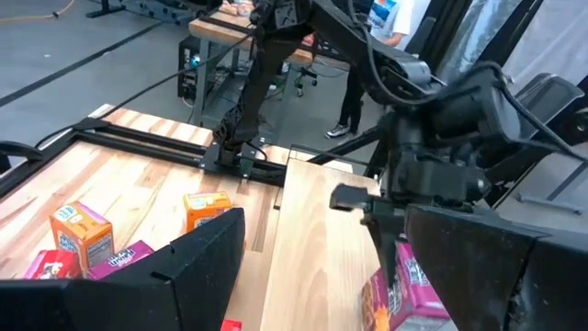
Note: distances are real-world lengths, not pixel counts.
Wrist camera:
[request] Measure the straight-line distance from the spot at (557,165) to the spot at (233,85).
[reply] approximately 3.40 m
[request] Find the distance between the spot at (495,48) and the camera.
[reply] approximately 2.84 m
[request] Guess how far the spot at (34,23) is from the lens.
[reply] approximately 3.12 m
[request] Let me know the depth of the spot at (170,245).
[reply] approximately 0.08 m
